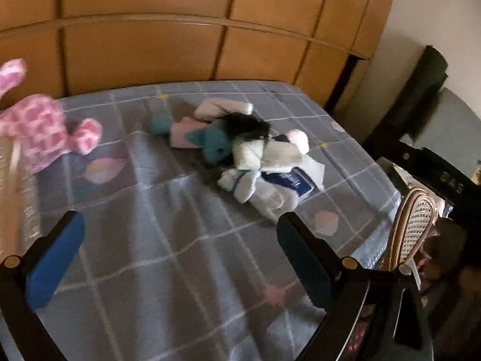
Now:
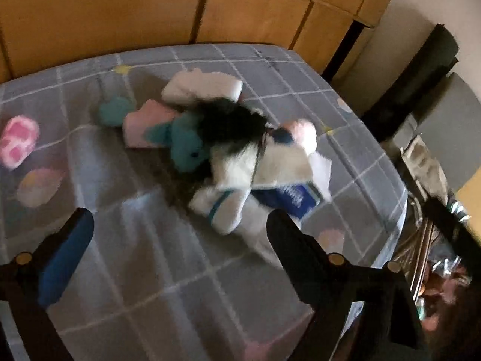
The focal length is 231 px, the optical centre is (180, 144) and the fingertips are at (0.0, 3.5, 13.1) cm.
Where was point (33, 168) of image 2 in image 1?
[98, 157]
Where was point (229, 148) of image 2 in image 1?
[245, 139]
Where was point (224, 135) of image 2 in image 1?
[241, 132]
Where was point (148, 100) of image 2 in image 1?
[184, 117]
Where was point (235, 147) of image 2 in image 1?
[249, 138]
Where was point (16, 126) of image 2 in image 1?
[88, 124]
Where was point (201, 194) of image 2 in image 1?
[226, 174]
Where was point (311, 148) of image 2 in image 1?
[304, 148]
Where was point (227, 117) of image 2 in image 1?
[242, 122]
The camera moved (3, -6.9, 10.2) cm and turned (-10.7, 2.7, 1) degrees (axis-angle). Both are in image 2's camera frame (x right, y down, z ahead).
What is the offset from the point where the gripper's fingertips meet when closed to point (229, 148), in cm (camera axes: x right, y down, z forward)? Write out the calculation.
Same point in image 1: (245, 139)
Lens distortion: small
With the camera's turn undone = (245, 139) rotated by (10.7, -2.7, -1) degrees = (234, 94)
Shift in y = 94 - 148 = -54 px
Pixels from centre = 94 - 144 = -50 px
Depth = (focal length * move down - pixels from centre * move ahead) / shift = (231 * (-6.9) - (-50) * 10.2) / (-54) = (-1593.9 - (-510)) / (-54) = -1083.9 / (-54) = 20.1 cm
Right of the camera = (x - centre x) * depth / focal length = (229 - 180) * 20.1 / 231 = 4.3 cm
Down from the camera = (y - centre y) * depth / focal length = (148 - 144) * 20.1 / 231 = 0.3 cm
From the fingertips = (right, down, depth) - fingertips = (4.3, 0.3, 20.1) - (0.0, 3.5, 13.1) = (4.3, -3.2, 7.0) cm
Would the fingertips close on that exact spot? no
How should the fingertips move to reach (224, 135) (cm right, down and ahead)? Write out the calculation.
Same point in image 1: (241, 132)
Lens distortion: small
With the camera's turn undone = (241, 132) rotated by (10.7, -2.7, -1) degrees = (230, 87)
Shift in y = 87 - 135 = -48 px
Pixels from centre = 87 - 144 = -57 px
Depth = (focal length * move down - pixels from centre * move ahead) / shift = (231 * (-6.9) - (-57) * 10.2) / (-48) = (-1593.9 - (-581.4)) / (-48) = -1012.5 / (-48) = 21.1 cm
Right of the camera = (x - centre x) * depth / focal length = (224 - 180) * 21.1 / 231 = 4.0 cm
Down from the camera = (y - centre y) * depth / focal length = (135 - 144) * 21.1 / 231 = -0.8 cm
From the fingertips = (right, down, depth) - fingertips = (4.0, -0.8, 21.1) - (0.0, 3.5, 13.1) = (4.0, -4.3, 8.0) cm
Would the fingertips close on that exact spot? no
